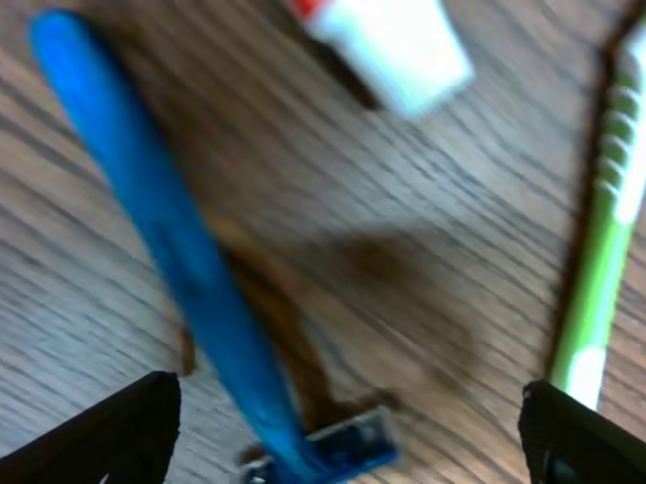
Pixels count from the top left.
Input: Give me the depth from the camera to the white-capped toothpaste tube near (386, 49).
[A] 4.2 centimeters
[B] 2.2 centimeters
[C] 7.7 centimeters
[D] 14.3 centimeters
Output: C
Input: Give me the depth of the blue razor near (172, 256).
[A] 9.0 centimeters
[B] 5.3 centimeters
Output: A
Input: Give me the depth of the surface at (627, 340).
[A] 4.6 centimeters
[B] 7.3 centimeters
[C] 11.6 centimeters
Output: C
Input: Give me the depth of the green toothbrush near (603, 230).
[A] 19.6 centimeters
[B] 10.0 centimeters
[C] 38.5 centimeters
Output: B
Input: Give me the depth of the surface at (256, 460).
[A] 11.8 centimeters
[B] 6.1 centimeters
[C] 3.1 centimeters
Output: A
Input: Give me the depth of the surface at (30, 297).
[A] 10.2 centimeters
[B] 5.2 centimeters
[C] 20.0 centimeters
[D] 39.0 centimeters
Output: A
